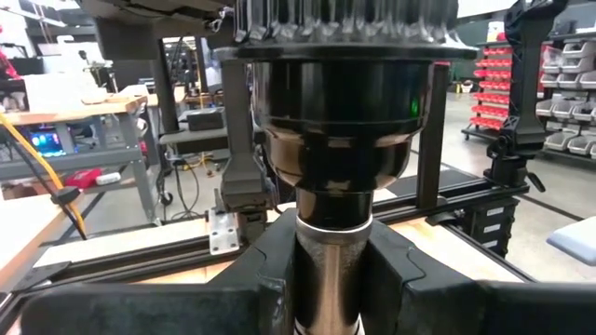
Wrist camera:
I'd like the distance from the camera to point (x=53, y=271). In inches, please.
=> Roughly 15.8 inches from the viewpoint.
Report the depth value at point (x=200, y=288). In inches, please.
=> 1.4 inches.
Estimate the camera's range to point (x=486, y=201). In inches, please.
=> Depth: 21.6 inches.
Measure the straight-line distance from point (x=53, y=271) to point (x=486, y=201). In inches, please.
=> Approximately 27.3 inches.
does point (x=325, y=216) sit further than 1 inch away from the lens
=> Yes.
